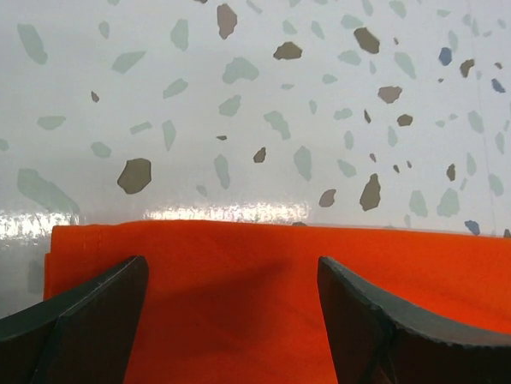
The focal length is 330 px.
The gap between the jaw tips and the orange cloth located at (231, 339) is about 0.045 m.
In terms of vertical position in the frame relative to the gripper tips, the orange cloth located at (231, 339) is further down.
